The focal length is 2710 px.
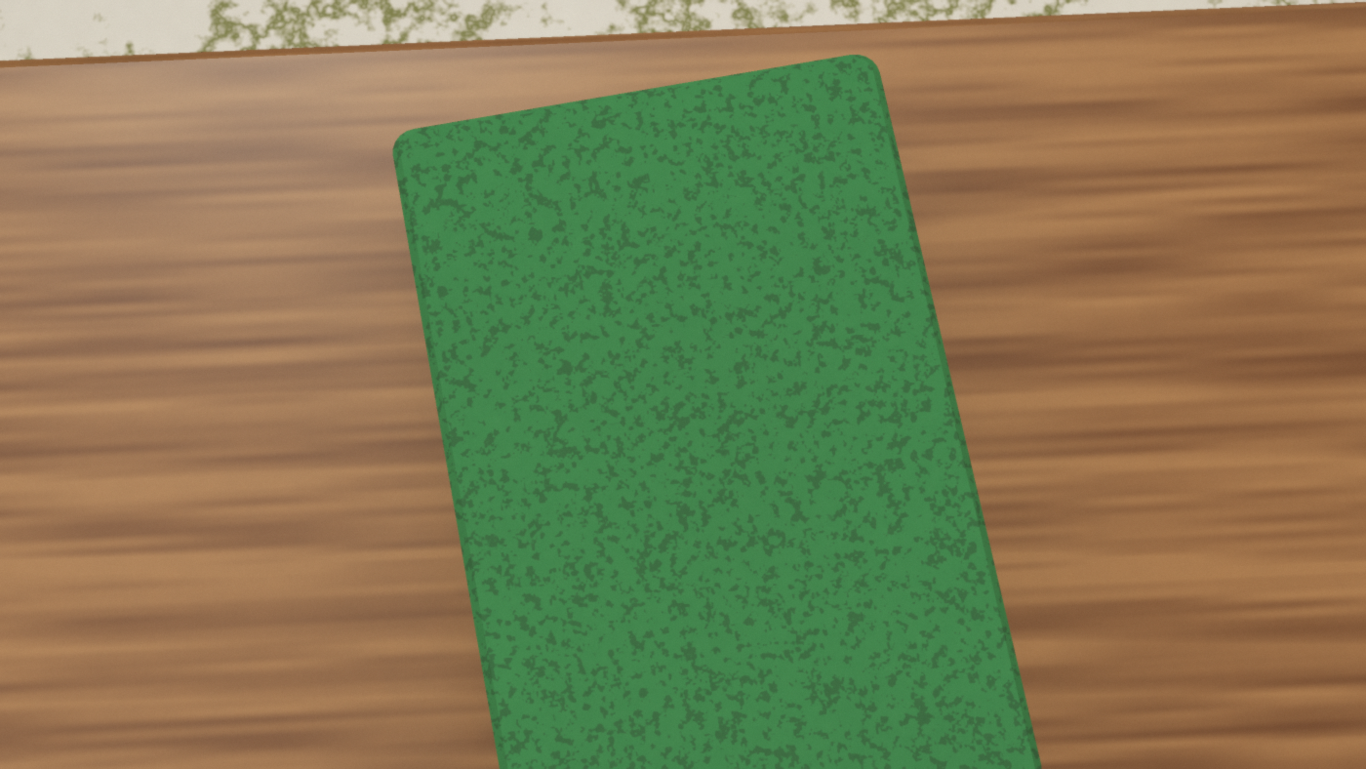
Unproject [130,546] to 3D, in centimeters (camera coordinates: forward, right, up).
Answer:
(34.8, -7.1, -2.1)

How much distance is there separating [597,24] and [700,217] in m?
0.981

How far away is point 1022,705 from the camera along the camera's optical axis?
0.320 metres

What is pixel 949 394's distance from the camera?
0.332 m

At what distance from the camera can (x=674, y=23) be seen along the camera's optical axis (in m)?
1.306

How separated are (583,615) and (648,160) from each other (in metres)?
0.059

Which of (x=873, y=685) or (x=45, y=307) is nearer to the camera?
(x=873, y=685)

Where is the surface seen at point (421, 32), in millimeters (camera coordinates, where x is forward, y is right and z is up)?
(1302, -126, 169)

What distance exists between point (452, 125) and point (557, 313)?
2.8 cm

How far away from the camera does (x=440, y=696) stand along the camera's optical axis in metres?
0.343

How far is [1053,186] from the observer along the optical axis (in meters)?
0.366

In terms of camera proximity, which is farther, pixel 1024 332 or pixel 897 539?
pixel 1024 332

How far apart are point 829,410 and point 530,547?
40 mm

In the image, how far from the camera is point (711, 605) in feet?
1.059

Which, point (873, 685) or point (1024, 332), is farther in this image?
point (1024, 332)

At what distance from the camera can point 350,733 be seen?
0.342 meters

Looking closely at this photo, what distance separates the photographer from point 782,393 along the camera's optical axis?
1.086 feet

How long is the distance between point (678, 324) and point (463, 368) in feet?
0.088

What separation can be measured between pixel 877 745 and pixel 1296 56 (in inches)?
4.72

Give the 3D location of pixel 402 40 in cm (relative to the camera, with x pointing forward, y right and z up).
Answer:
(130.1, -13.5, 16.5)

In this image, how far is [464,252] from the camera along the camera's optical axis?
1.101ft
